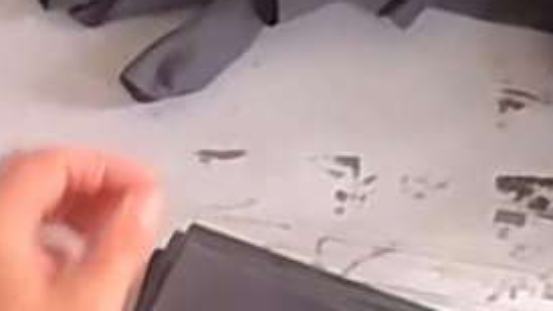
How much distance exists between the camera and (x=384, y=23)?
62.5cm

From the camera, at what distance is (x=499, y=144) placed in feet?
2.016

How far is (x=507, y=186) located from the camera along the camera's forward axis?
60.4 cm

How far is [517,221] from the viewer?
596 millimetres

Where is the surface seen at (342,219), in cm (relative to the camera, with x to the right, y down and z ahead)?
(3.2, 3.2, 58.3)

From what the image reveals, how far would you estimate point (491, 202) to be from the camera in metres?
0.599

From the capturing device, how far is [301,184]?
0.587m

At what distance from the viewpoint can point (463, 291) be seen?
1.880ft

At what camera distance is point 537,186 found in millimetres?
605

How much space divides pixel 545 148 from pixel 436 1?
0.319 ft

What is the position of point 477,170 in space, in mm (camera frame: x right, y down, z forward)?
(102, 8, 605)

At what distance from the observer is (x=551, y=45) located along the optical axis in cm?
63.3

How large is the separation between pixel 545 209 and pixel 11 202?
30.3cm

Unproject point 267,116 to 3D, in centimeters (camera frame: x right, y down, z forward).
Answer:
(-0.5, -2.0, 60.0)
